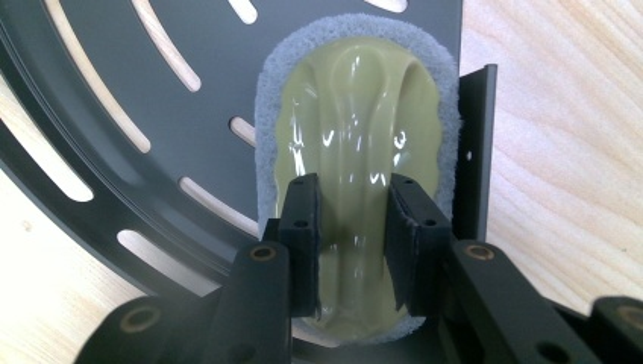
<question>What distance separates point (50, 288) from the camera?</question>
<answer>Approx. 187 mm</answer>
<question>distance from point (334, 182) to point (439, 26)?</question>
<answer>Approx. 96 mm</answer>
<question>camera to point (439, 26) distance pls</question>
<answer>Approx. 140 mm</answer>
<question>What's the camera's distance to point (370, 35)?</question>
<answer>Approx. 96 mm</answer>
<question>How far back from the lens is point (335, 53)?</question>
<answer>Approx. 89 mm</answer>
